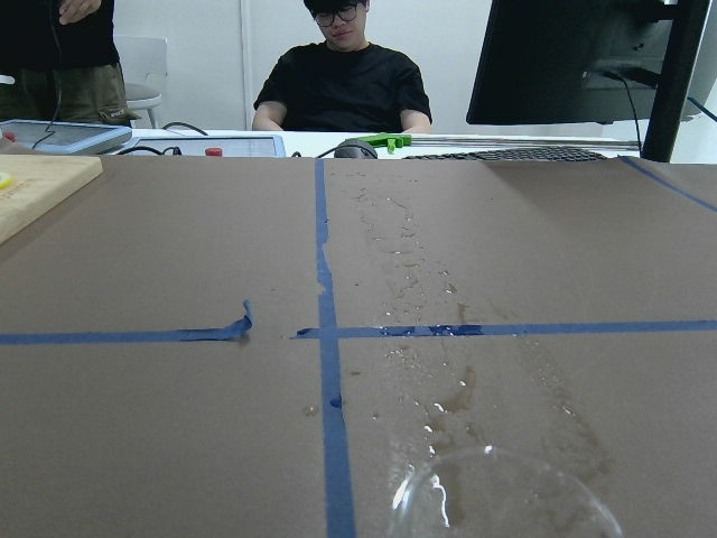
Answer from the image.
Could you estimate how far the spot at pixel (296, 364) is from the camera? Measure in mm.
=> 264 mm
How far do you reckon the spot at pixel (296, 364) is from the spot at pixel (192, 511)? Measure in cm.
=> 9.3 cm
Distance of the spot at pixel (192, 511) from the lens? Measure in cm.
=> 18.3 cm
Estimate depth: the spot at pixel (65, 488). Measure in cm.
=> 19.0 cm
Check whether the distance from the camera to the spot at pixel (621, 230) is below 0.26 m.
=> no
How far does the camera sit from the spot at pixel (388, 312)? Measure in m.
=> 0.315 m
